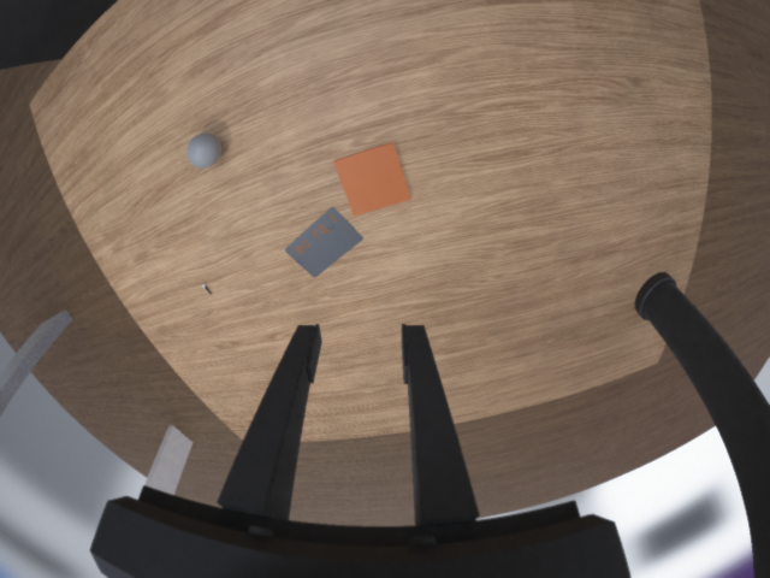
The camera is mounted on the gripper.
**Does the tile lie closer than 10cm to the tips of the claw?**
Nope.

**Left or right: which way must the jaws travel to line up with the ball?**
Left.

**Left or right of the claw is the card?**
Left.

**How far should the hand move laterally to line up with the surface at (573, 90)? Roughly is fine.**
22cm right.

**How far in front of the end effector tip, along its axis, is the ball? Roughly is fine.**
21cm.

